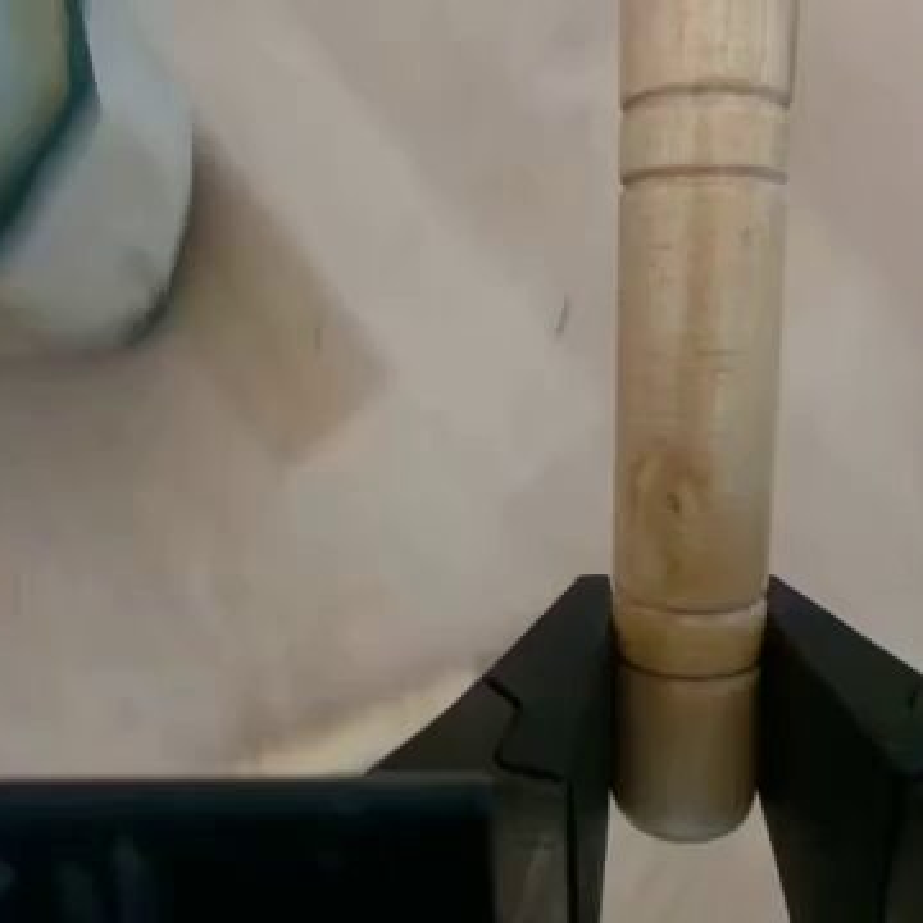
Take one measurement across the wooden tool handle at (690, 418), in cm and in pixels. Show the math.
Actual size ~ 1.6 cm
Opposite edges: (616, 418), (772, 420)
Size in the image = sqrt((772 - 616)**2 + (420 - 418)**2) = 156 px
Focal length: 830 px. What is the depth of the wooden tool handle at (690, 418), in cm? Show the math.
Depth = focal length * actual size / size in the image = 830 * 1.6 / 156 = 8.5 cm
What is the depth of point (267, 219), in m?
0.27
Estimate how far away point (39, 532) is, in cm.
25.8
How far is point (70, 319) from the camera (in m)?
0.22
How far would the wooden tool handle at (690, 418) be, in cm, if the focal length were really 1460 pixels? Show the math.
Depth = focal length * actual size / size in the image = 1460 * 1.6 / 156 = 15.0 cm
